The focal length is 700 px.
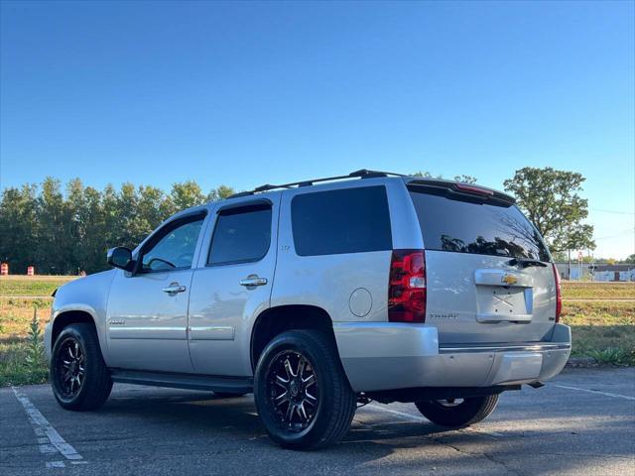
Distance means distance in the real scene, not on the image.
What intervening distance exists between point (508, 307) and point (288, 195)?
1.95 m

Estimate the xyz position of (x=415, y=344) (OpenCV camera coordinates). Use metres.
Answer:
(0.64, 0.70, 4.65)

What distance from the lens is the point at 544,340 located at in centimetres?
550

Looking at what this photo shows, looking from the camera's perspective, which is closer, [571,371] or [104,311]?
[104,311]

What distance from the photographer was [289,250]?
549cm

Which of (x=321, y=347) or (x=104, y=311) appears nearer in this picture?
(x=321, y=347)

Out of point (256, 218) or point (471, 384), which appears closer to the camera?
point (471, 384)

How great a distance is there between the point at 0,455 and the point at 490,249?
152 inches

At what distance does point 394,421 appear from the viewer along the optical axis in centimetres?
665

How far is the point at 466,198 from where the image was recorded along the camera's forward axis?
18.1 ft

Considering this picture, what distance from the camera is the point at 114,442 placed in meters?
5.48

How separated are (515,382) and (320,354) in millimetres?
1421

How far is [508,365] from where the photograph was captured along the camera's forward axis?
16.3 feet

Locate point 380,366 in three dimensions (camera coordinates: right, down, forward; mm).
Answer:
(426, 869, 4766)

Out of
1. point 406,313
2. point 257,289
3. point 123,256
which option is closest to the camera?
point 406,313

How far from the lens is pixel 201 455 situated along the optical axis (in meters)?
5.04

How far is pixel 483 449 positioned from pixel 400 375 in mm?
1197

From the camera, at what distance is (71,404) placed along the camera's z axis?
22.9ft

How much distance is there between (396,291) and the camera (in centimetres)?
475

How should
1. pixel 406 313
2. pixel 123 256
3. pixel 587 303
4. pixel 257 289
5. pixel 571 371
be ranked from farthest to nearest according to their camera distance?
pixel 587 303
pixel 571 371
pixel 123 256
pixel 257 289
pixel 406 313

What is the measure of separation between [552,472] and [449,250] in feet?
5.35

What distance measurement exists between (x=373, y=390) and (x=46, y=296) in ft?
123

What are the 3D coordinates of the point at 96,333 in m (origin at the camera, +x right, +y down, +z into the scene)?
(-2.22, 0.96, 7.08)
